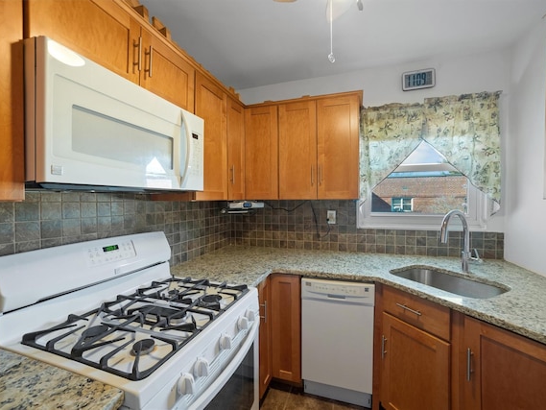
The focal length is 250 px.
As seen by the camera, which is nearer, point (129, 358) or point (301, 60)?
point (129, 358)

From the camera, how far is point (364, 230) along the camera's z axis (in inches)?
83.9

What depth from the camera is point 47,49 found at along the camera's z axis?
70cm

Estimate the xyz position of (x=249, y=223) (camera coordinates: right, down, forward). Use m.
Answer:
(-0.22, 0.18, 2.45)

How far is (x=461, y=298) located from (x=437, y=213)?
1.01 metres

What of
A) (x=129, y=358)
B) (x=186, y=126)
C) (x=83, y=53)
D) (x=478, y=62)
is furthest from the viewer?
(x=478, y=62)

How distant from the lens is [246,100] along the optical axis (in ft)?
8.16

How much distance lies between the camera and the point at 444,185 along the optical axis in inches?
79.6

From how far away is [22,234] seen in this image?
3.15ft

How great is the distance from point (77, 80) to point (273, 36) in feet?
4.20

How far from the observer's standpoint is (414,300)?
1344 mm

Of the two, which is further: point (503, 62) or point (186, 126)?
point (503, 62)

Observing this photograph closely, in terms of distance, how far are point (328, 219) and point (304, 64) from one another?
1.26m

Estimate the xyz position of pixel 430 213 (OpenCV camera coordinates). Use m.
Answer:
(1.26, 0.07, 2.04)

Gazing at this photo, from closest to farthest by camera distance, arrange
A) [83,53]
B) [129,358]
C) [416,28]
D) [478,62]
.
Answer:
1. [129,358]
2. [83,53]
3. [416,28]
4. [478,62]

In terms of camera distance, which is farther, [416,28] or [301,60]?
[301,60]

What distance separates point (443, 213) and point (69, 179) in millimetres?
2316

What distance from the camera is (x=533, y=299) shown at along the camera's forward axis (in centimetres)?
115

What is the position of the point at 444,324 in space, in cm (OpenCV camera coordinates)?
(81, 56, 121)

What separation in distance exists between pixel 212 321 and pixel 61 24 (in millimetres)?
1104

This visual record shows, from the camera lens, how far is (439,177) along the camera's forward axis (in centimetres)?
204

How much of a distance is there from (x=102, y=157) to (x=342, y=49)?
171 cm

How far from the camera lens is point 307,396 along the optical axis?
1.72 meters
